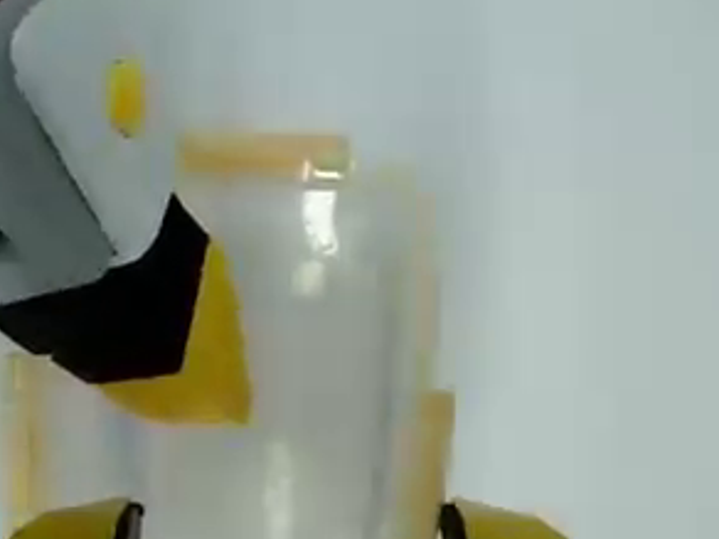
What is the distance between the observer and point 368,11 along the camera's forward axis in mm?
205

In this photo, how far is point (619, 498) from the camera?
0.196m

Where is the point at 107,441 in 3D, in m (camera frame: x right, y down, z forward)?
(-0.099, 0.070, 0.183)

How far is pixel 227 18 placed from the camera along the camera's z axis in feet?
0.657

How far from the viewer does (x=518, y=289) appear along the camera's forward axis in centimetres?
20.0

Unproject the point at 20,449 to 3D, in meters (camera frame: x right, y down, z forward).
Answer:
(-0.142, 0.078, 0.179)

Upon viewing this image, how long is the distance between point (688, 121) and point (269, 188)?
7.97 inches

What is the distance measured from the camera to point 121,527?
8.4cm

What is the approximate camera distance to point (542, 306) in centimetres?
20.0

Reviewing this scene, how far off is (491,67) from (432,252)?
8.4cm

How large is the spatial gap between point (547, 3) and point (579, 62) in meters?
0.032

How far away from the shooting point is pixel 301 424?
0.623ft

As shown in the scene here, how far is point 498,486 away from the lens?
0.193m

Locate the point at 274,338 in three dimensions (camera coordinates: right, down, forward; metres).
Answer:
(-0.031, 0.026, 0.191)

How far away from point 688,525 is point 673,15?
255 millimetres

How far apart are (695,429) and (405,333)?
152 millimetres

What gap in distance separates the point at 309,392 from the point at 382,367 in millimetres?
29

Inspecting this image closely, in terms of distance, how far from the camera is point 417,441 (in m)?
0.192
